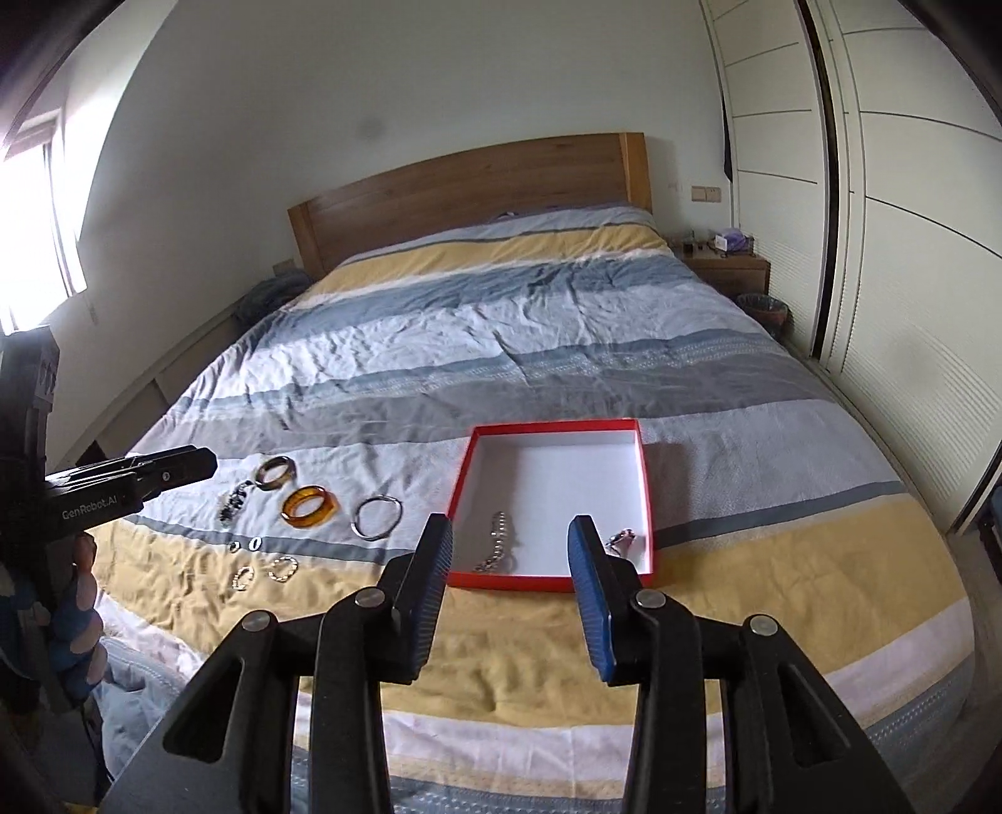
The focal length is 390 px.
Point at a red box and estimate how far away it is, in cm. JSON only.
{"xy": [544, 473], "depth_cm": 46.1}
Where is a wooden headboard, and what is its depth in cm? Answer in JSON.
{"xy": [471, 188], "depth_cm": 158.1}
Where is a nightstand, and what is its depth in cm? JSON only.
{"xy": [736, 275], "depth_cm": 142.9}
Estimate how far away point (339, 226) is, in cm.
169.6
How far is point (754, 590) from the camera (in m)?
0.282
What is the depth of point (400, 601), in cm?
7.4
